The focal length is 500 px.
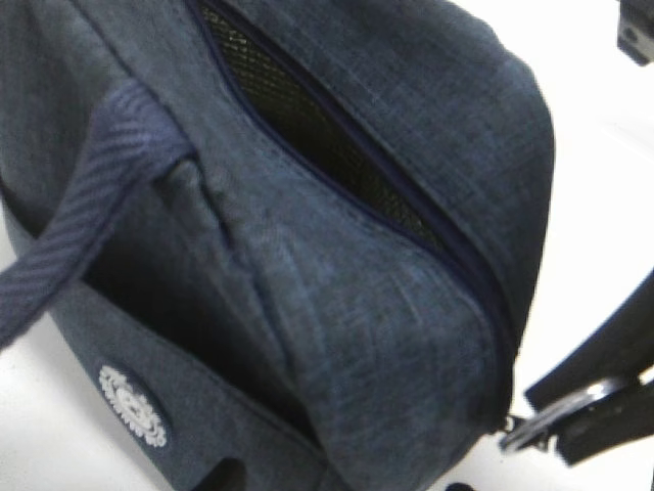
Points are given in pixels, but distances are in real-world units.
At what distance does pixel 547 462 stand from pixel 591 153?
0.183m

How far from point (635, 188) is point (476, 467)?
192mm

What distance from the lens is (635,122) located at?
1.066ft

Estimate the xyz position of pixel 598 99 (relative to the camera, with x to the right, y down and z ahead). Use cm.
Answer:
(17.5, -8.6, 32.9)

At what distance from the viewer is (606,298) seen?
0.268 meters

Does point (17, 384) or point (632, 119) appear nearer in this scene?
point (17, 384)

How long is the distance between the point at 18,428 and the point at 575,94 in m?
0.357

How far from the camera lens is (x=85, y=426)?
0.706 ft

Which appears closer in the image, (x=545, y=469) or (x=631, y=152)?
(x=545, y=469)

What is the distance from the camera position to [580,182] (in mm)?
299

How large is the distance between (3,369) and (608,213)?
0.319m

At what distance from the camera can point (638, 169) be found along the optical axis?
30.9cm

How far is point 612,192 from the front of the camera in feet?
0.981

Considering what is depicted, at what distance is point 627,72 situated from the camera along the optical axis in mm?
344

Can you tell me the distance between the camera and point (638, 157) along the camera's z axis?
12.33 inches

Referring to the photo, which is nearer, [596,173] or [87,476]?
[87,476]

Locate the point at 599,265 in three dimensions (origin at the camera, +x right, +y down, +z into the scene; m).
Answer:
(0.148, 0.019, 0.277)

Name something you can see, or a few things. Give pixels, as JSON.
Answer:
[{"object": "zipper", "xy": [337, 153]}, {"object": "small white round logo", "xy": [132, 406]}]
